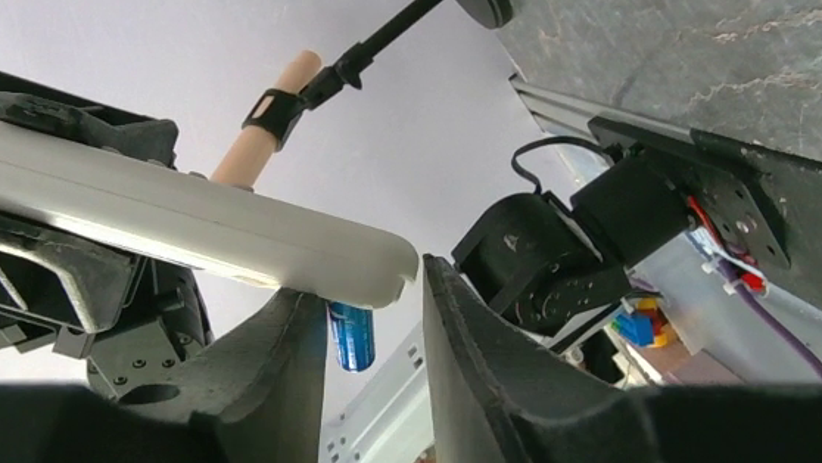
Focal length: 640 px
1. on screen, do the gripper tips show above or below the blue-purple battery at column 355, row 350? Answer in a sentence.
The gripper tips appear above the blue-purple battery at column 355, row 350 in the image.
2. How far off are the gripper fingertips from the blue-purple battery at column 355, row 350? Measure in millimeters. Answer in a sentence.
The blue-purple battery at column 355, row 350 sits 21 mm from the gripper's fingertips.
